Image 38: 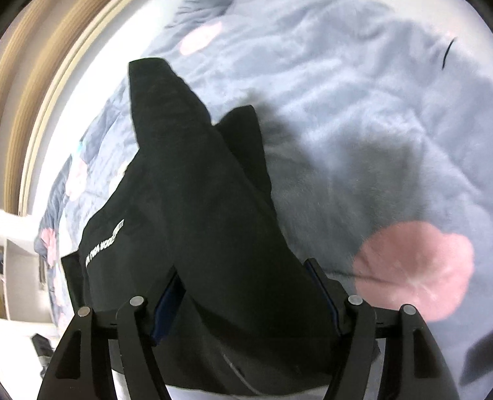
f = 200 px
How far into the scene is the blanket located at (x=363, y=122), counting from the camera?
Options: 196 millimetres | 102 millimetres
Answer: 196 millimetres
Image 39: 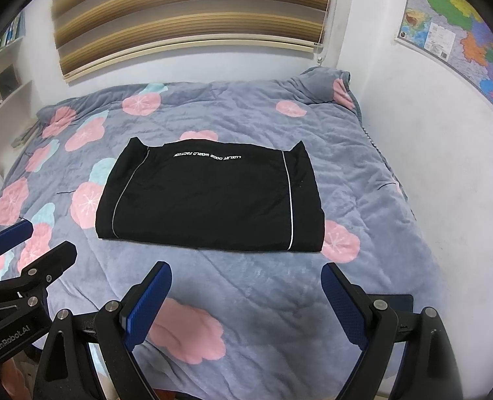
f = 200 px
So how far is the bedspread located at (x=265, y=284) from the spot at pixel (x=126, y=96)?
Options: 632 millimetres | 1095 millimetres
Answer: 1095 millimetres
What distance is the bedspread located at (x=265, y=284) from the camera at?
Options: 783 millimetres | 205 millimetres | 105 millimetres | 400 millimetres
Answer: 400 millimetres
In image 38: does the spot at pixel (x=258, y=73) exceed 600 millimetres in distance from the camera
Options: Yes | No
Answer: No
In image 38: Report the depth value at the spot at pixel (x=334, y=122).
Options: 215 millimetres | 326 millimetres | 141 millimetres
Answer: 215 millimetres
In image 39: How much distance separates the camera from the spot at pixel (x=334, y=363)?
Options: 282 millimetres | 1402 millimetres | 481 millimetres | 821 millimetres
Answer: 282 millimetres
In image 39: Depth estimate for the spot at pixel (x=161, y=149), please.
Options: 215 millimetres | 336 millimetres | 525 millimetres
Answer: 525 millimetres
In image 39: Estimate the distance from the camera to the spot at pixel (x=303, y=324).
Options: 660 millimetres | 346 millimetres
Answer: 346 millimetres
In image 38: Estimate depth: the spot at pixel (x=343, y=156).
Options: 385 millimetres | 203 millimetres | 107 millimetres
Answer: 203 millimetres
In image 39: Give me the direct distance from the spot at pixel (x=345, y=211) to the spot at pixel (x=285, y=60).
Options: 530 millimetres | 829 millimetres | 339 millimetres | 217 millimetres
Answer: 829 millimetres
